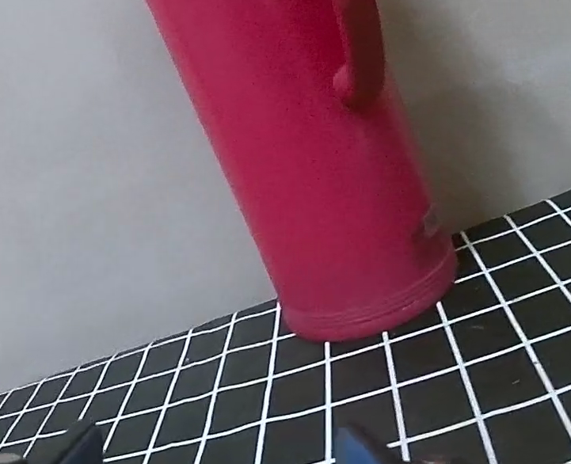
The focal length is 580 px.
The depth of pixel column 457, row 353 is 31.2cm.
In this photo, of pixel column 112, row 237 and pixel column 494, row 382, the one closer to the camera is pixel column 494, row 382.
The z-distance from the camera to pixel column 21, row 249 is 49.9cm.
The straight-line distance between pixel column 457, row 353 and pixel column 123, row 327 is 31.8cm.
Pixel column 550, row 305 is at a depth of 31.5cm.
